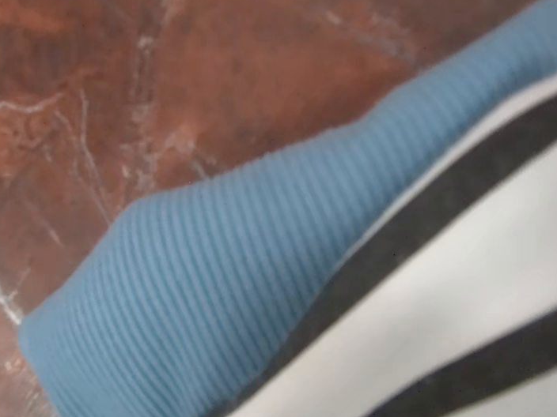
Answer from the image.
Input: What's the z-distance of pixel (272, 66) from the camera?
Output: 0.093 m
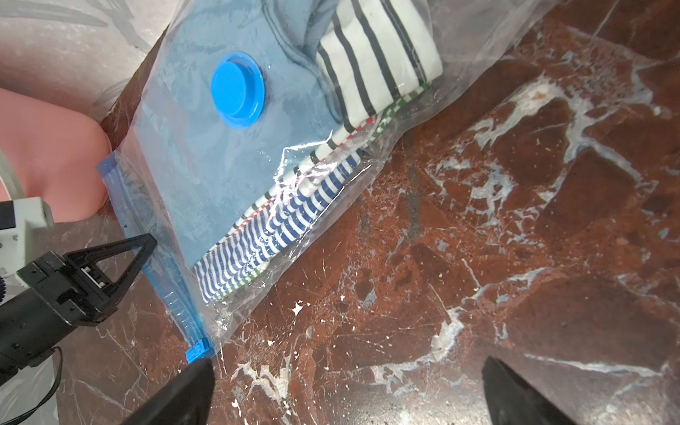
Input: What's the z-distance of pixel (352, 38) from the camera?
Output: 0.191 m
